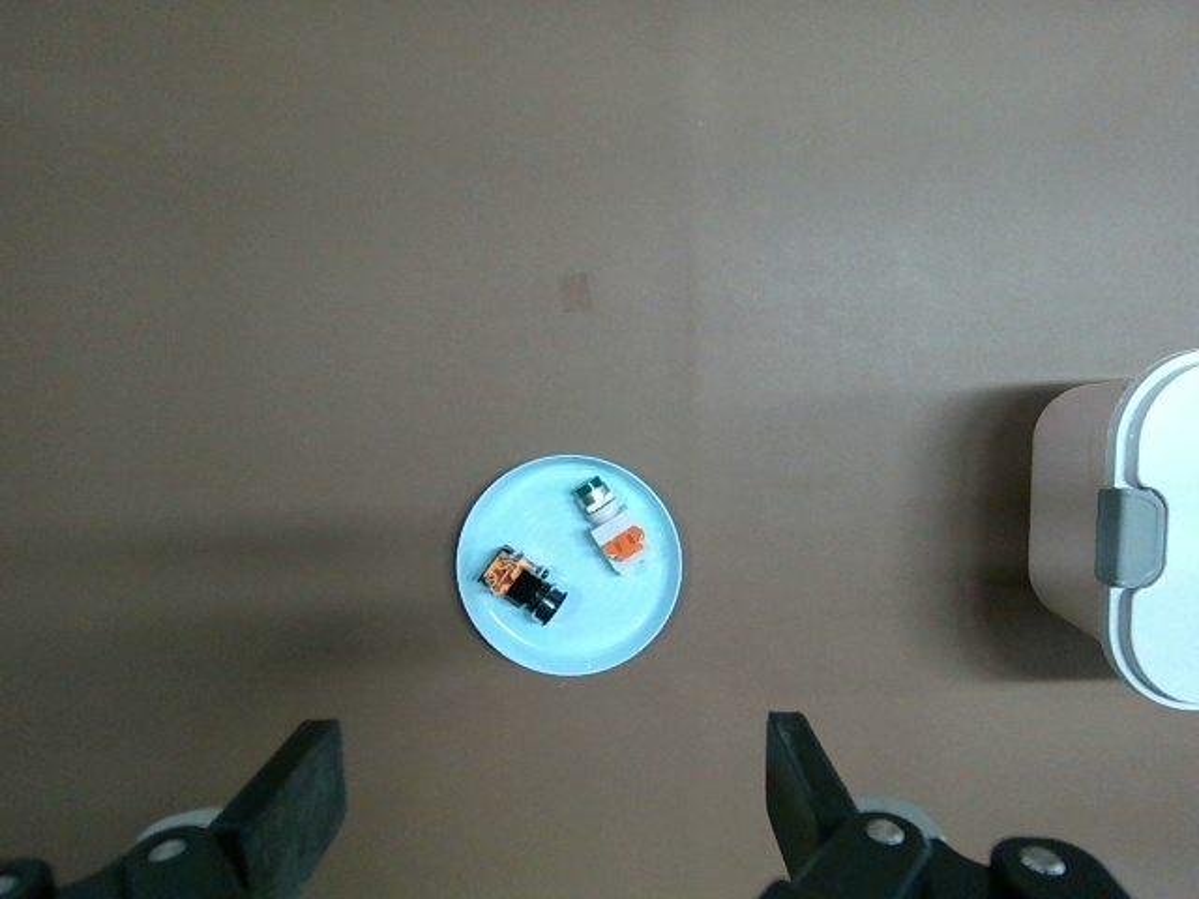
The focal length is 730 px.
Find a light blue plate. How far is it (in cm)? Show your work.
Position in the image: (609, 617)
Endpoints: (456, 565), (680, 565)
Apparent size = 680 - 456 = 224 px
True size ≈ 18.5 cm
Depth = focal length × true size / apparent size = 730 × 18.5 / 224 = 60.3 cm
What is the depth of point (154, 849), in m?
0.102
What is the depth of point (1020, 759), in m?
0.631
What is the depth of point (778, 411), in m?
0.600
